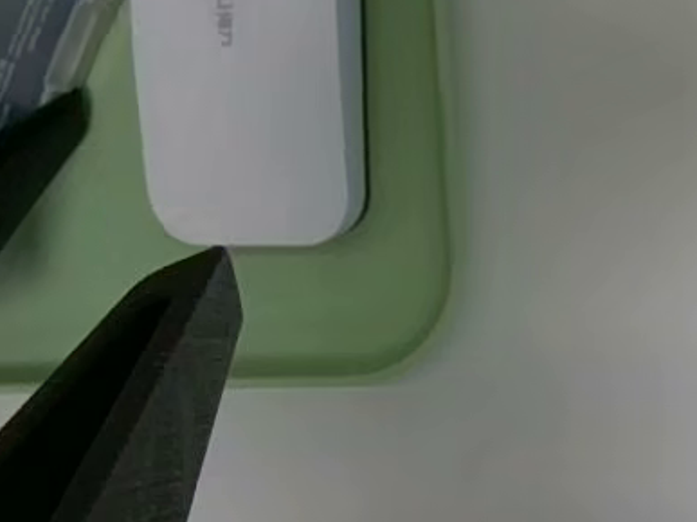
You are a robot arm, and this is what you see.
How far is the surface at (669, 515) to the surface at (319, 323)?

About 11.9 cm apart.

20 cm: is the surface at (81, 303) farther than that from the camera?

yep

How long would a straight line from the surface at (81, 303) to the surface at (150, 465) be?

29.5 cm

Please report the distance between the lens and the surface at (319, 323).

Looks like 35.9 cm.

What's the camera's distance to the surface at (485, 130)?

About 33.7 cm.

